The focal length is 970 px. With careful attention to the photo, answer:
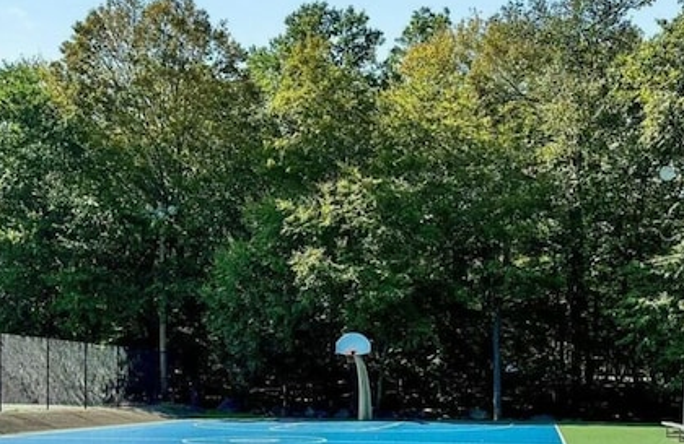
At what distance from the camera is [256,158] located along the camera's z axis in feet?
108

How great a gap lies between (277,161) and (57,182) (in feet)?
26.4

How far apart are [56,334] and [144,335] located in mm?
3126

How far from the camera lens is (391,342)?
30038 mm

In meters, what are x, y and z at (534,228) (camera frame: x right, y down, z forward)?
(5.99, 0.20, 30.50)

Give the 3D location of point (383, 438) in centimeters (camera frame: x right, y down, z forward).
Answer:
(90, 469, 2110)

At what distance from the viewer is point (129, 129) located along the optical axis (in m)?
33.1

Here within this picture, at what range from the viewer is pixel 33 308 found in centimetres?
3345

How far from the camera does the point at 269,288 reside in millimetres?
29898

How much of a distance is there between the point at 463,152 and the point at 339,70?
16.0ft

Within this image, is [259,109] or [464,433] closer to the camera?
[464,433]

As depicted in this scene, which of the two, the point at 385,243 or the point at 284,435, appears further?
the point at 385,243

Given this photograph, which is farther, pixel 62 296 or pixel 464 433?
pixel 62 296

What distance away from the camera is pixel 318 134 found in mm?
31016

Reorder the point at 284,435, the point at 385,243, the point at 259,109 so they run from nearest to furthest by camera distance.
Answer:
the point at 284,435 → the point at 385,243 → the point at 259,109

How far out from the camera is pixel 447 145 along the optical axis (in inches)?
1207

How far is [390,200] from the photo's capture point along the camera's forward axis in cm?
2927

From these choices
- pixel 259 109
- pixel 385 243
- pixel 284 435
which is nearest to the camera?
pixel 284 435

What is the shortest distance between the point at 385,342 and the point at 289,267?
3774mm

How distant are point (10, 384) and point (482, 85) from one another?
1924 centimetres

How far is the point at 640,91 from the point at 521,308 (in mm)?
8278

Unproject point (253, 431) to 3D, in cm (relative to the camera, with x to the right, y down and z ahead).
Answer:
(-210, 497, 2291)

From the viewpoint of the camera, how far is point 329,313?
3007 centimetres
